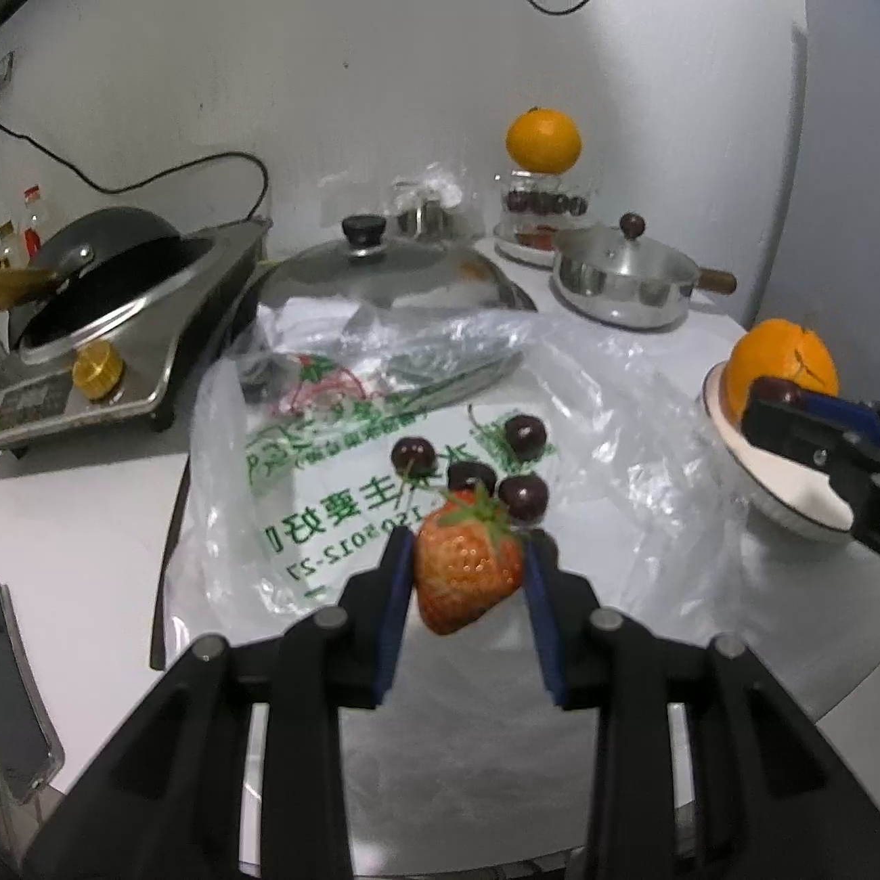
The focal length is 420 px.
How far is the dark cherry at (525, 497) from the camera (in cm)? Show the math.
Physical span ~ 2.7 cm
Edge pixels: (513, 477), (539, 519)
Span in the image = sqrt((539 - 513)**2 + (519 - 477)**2) = 49 px
Depth = focal length * physical span / span in the image = 420 * 2.7 / 49 = 23.1 cm
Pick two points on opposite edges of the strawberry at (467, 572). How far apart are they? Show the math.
Physical span ~ 3.1 cm
Edge pixels: (438, 509), (486, 611)
Span in the image = sqrt((486 - 438)**2 + (611 - 509)**2) = 113 px
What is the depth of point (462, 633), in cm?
17.7
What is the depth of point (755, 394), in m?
0.135
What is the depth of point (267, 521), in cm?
21.9
